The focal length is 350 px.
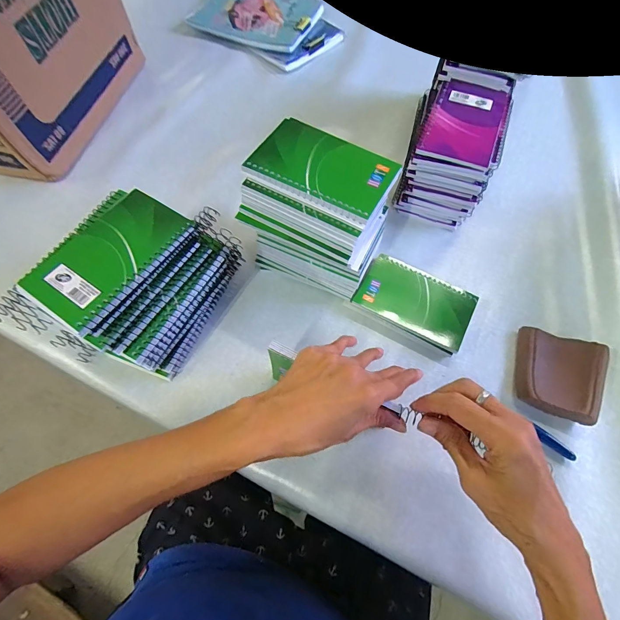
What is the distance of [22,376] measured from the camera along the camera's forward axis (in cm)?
128.8

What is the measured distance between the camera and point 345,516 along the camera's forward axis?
0.33 meters

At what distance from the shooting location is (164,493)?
0.820 feet

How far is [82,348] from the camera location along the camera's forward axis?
0.39 meters

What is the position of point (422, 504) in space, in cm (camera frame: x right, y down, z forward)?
(10.7, 18.5, 32.7)

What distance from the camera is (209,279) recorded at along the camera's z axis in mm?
362

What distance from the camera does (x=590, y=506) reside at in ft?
1.07

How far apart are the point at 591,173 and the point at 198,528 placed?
2.469ft

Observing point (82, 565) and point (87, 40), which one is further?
point (82, 565)

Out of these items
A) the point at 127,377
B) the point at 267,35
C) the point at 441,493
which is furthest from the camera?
the point at 267,35

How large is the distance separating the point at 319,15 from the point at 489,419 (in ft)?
2.56

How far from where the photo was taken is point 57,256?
0.32 m

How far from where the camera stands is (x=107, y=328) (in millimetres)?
300

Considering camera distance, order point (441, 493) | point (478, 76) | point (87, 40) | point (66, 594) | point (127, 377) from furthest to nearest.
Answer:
point (66, 594) > point (87, 40) > point (478, 76) > point (127, 377) > point (441, 493)

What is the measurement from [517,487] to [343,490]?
0.16m

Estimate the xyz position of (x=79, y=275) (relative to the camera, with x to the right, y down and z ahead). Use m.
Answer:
(-0.196, -0.029, 0.307)

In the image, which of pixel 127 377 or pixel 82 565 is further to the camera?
pixel 82 565

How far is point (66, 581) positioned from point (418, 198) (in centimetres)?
128.0

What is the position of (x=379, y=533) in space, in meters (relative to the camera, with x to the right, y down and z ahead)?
(0.064, 0.205, 0.317)

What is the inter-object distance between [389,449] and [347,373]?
0.426 ft

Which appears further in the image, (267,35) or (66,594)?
(66,594)

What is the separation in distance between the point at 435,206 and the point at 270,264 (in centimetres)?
23.3

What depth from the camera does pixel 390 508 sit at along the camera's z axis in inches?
12.82
